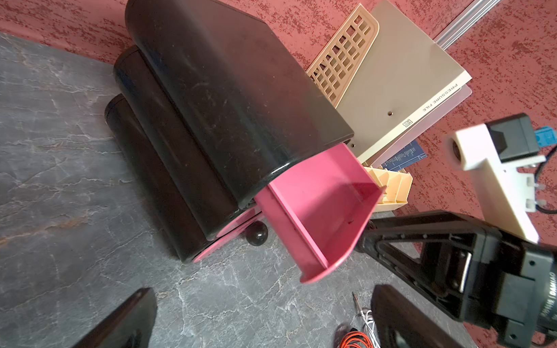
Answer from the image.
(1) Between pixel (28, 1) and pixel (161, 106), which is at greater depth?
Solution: pixel (28, 1)
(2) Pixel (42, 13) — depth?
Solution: ~11.2 in
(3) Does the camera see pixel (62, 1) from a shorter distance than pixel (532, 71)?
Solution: yes
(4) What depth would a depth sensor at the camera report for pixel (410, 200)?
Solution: ~29.3 in
